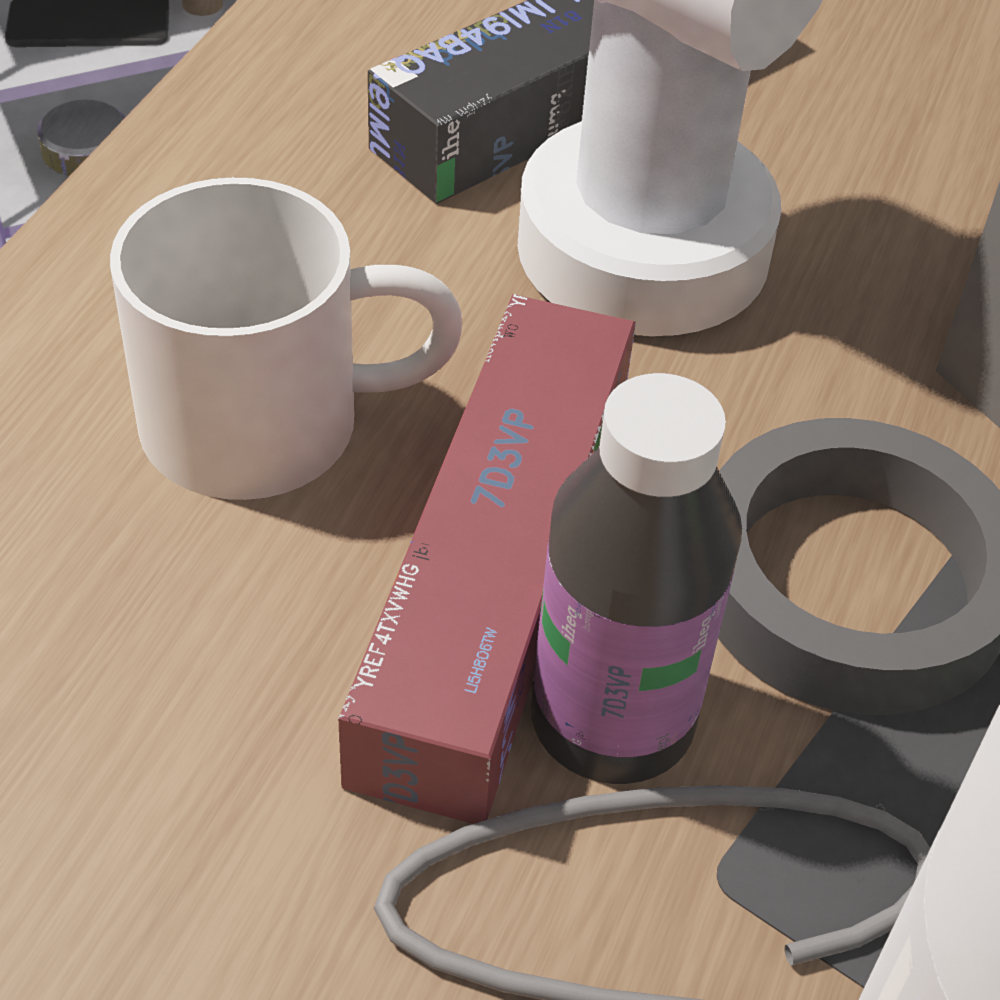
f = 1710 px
depth reading for the bottle near 636,585 (centimeters): 43.5
distance from camera to the mug near 262,377 (centimeters): 52.9
camera-to-spot at pixel 230,712 distance (centimeters): 51.5
measured depth of the spot at pixel 751,4 (centimeters): 52.5
distance the spot at pixel 336,566 to the mug near 262,377 (centimeters): 6.7
the spot at pixel 615,78 range from camera (centimeters): 57.5
the spot at pixel 336,566 camera depth (centimeters): 55.4
the spot at pixel 341,436 distance from viewpoint (centimeters): 57.9
